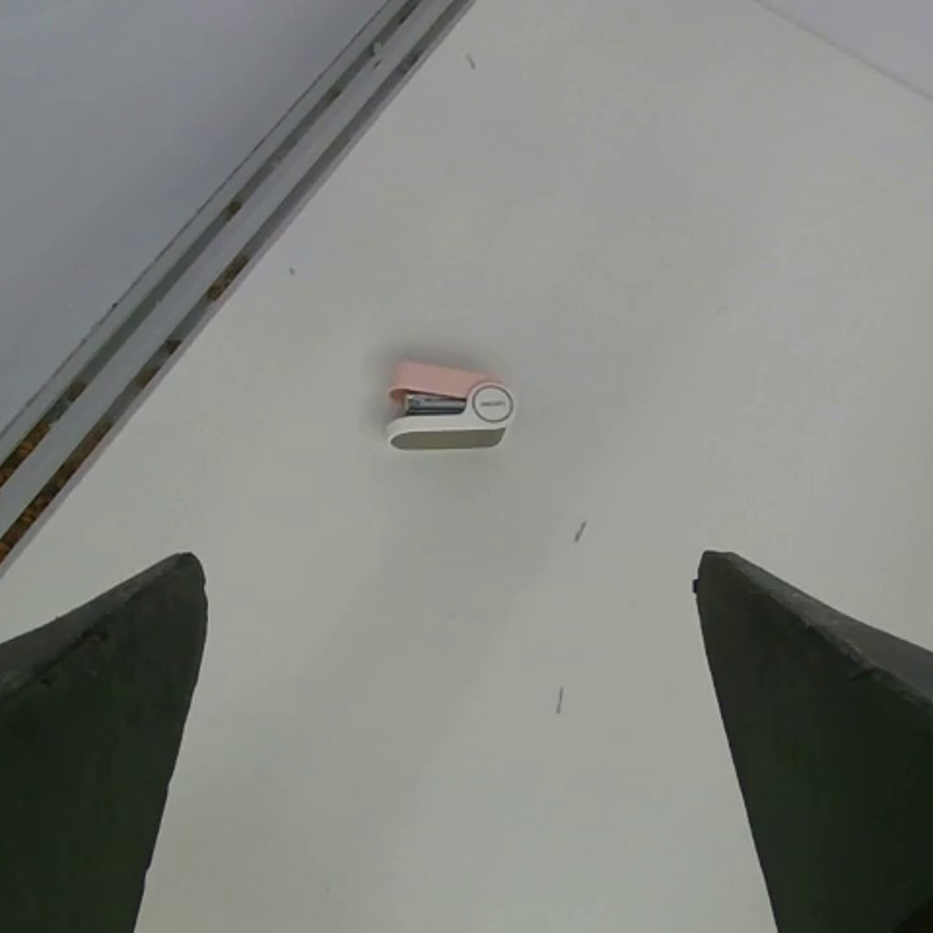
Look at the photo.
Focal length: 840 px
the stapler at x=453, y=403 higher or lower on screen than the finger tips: higher
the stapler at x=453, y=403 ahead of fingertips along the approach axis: 218 millimeters
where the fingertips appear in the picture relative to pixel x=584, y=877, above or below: above
